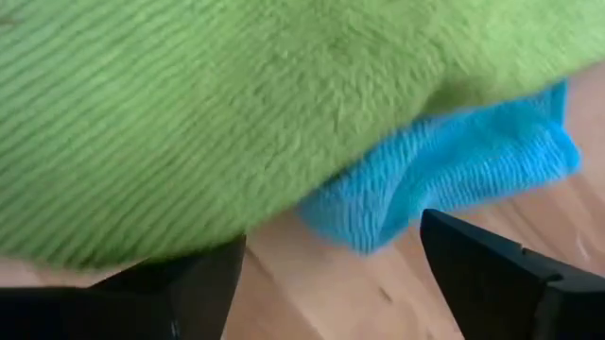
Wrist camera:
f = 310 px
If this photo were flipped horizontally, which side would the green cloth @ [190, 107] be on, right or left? right
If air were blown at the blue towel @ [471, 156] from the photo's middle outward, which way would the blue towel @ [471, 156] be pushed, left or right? right
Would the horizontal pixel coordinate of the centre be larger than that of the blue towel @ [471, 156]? no
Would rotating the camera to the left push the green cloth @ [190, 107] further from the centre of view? no
